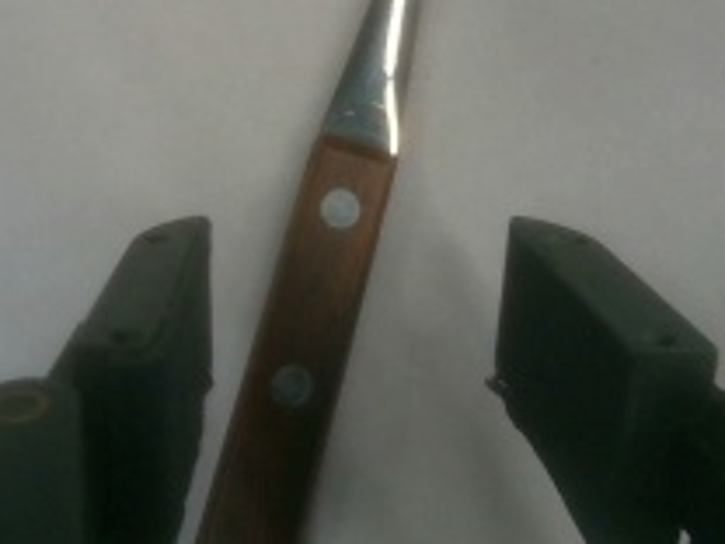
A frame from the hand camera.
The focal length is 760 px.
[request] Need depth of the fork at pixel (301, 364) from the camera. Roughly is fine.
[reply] Around 12 centimetres
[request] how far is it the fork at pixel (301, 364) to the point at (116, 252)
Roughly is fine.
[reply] Around 4 centimetres
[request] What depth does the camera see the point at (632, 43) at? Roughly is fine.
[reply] Around 13 centimetres
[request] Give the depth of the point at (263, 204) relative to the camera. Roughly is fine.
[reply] Around 12 centimetres
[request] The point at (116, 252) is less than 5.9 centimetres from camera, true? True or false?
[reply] False
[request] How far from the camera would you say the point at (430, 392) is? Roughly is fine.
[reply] Around 12 centimetres
